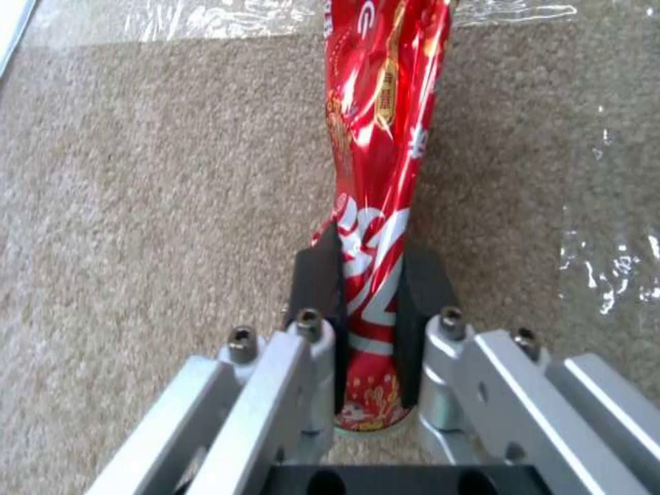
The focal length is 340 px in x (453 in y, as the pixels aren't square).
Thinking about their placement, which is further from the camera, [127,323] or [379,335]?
[127,323]

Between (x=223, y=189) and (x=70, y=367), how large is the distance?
11.8cm

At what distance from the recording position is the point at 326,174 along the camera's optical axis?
6.11 inches

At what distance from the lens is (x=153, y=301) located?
0.573ft

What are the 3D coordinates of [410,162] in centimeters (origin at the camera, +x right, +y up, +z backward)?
(2.2, 1.8, -9.4)

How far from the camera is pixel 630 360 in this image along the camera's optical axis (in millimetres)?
110

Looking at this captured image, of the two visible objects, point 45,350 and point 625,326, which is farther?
point 45,350

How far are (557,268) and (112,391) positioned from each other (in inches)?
8.29

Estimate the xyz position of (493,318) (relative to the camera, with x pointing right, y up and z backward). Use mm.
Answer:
(62, -21, -128)

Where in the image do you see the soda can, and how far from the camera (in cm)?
(372, 172), 9.8 cm

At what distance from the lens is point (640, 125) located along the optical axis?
11.8 centimetres

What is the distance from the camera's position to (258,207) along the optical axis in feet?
0.535

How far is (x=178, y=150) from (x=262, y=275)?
0.080 m

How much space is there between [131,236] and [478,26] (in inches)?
7.62

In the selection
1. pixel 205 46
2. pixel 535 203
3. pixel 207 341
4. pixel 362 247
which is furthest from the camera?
pixel 205 46

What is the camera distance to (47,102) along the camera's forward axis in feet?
0.771

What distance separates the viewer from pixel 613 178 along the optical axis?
4.65 inches

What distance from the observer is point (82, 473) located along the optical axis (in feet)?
0.560
